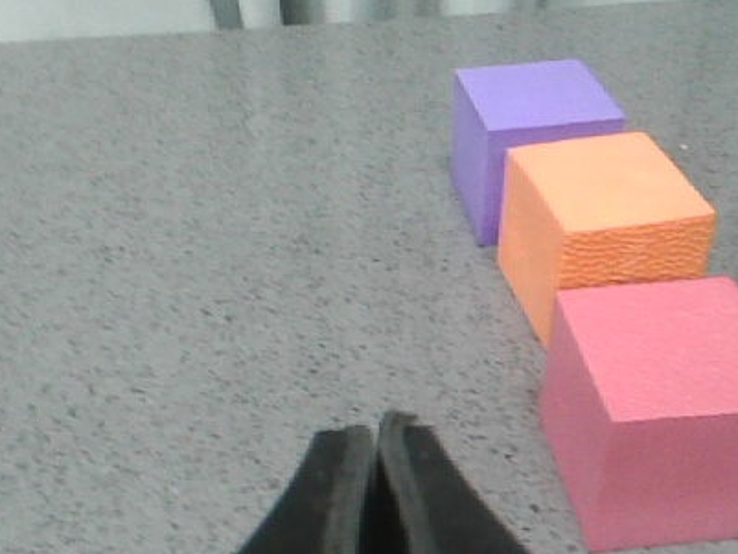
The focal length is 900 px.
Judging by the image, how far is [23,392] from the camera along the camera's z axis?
13.61 inches

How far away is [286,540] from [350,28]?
0.567 metres

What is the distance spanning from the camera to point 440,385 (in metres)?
0.345

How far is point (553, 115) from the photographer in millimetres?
390

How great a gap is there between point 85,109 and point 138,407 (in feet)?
0.844

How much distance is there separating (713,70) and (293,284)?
318mm

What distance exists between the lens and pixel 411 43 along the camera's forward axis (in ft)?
1.962

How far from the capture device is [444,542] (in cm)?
8.6

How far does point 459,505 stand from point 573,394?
0.197 m

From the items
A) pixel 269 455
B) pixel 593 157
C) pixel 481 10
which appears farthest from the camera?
pixel 481 10

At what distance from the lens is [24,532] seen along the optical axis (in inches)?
11.62

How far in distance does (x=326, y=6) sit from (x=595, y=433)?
45.5 cm

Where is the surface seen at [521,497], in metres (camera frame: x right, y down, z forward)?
(0.051, 0.074, 0.301)

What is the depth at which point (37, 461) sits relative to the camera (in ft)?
1.046

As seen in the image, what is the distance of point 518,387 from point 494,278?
0.068 metres

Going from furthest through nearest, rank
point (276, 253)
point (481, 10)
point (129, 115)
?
point (481, 10)
point (129, 115)
point (276, 253)

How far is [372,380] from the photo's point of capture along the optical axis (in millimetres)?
347

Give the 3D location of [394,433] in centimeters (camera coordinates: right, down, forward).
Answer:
(0.3, 2.0, 11.7)

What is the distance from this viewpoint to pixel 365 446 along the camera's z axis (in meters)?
0.115

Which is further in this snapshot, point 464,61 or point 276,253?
point 464,61

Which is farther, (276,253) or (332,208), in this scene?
(332,208)

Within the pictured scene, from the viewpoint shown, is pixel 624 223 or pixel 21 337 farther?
pixel 21 337

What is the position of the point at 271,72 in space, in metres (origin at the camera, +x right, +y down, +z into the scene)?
(-0.061, -0.128, 0.566)
